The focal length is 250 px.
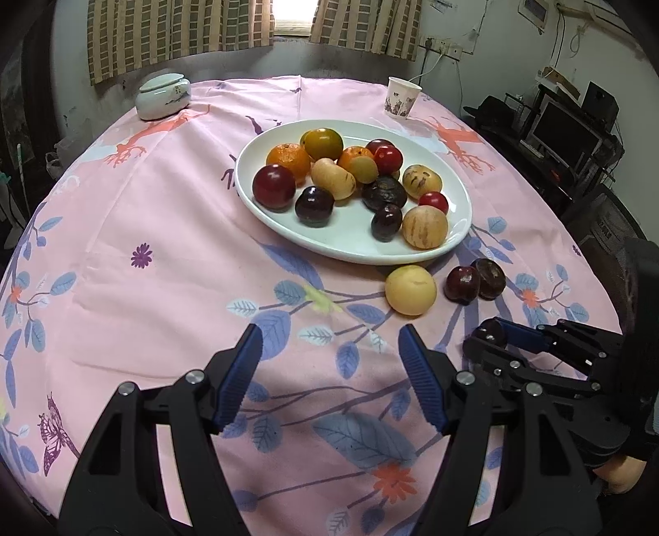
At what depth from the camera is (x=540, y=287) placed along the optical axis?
0.219 m

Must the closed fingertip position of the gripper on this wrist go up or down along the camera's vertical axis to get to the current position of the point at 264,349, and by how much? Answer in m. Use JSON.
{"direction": "down", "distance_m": 0.023}

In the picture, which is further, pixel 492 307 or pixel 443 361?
pixel 492 307

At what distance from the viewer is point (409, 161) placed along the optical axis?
0.314 m

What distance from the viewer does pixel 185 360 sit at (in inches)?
5.56

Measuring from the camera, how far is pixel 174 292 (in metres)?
0.172

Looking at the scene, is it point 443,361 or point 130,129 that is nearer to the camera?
point 443,361

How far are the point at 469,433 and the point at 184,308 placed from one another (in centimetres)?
18.7

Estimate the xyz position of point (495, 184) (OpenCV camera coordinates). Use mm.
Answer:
(276, -129, 341)

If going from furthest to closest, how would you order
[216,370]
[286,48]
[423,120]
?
[286,48]
[423,120]
[216,370]

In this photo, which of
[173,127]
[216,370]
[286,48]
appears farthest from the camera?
[286,48]

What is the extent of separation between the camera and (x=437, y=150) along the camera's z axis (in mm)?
378

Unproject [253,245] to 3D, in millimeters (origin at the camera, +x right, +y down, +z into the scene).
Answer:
(-63, -13, 204)

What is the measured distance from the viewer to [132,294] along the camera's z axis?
0.533 feet

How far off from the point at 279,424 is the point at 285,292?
0.094 metres

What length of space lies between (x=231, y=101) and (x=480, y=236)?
530 millimetres

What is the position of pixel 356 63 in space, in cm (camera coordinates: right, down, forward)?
(12.3, -91.9, 90.5)

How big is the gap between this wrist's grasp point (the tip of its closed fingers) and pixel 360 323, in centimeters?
4.4

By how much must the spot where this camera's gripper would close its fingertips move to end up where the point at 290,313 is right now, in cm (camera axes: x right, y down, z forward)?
(-2.8, 0.2, 4.5)

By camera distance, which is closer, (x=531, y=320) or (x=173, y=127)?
(x=531, y=320)

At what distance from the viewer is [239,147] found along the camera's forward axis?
31.1cm

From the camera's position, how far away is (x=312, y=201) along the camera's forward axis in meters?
0.211

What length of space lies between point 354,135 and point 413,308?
26.6 centimetres

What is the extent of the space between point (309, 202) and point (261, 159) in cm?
10.1

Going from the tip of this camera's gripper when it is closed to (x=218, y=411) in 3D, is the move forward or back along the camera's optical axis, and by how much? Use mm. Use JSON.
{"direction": "back", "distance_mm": 67}

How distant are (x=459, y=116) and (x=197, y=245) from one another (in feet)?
4.966

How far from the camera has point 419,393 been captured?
0.088 meters
